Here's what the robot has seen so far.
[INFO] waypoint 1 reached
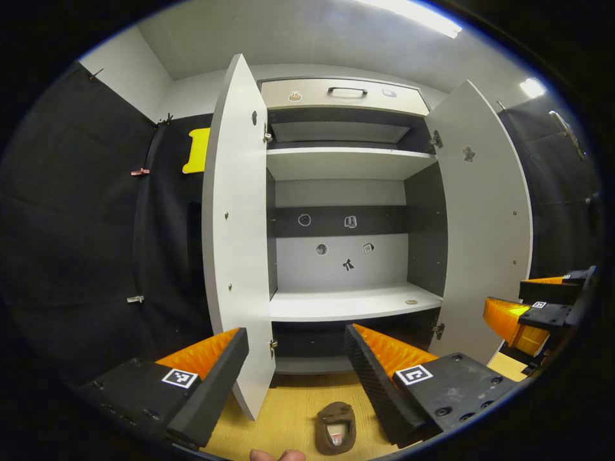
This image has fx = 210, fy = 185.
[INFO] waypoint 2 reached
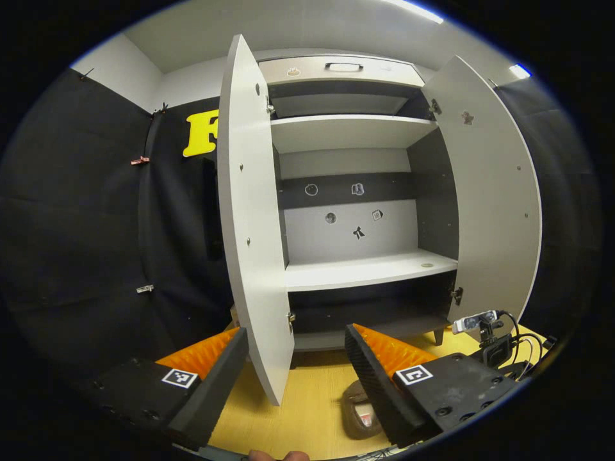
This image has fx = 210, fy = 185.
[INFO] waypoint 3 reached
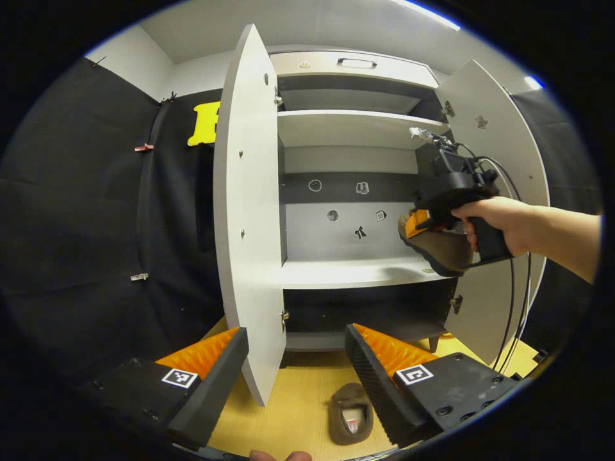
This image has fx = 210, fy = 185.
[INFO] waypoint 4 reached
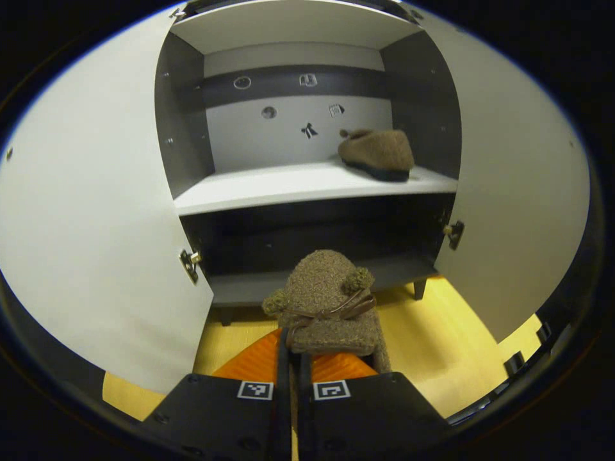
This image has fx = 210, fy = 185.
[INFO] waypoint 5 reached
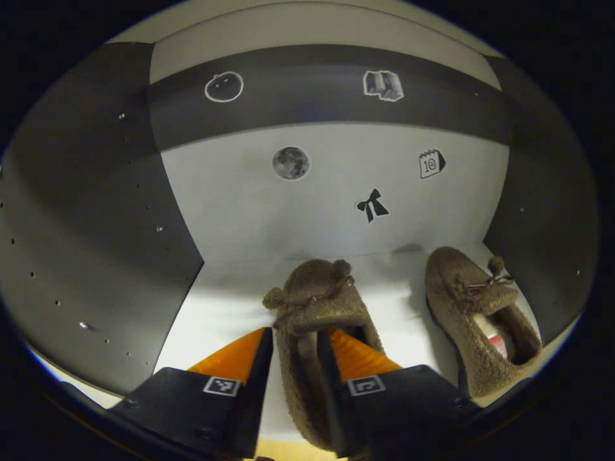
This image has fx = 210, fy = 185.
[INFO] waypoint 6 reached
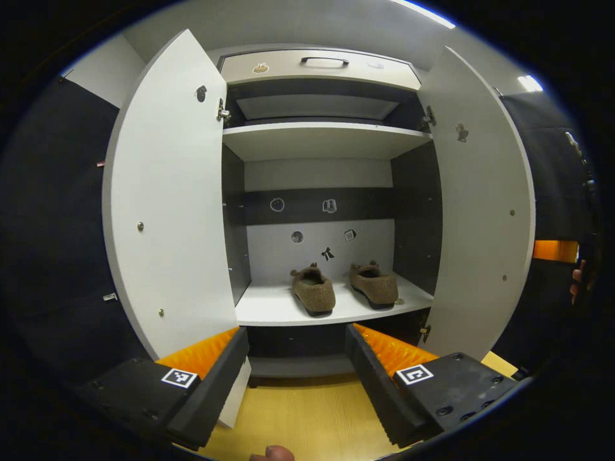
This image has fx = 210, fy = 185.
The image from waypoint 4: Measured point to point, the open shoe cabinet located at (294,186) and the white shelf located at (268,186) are 4.3 cm apart.
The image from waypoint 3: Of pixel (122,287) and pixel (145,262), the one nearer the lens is pixel (122,287).
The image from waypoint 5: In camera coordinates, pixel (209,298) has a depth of 23.7 cm.
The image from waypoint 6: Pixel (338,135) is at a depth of 42.5 cm.
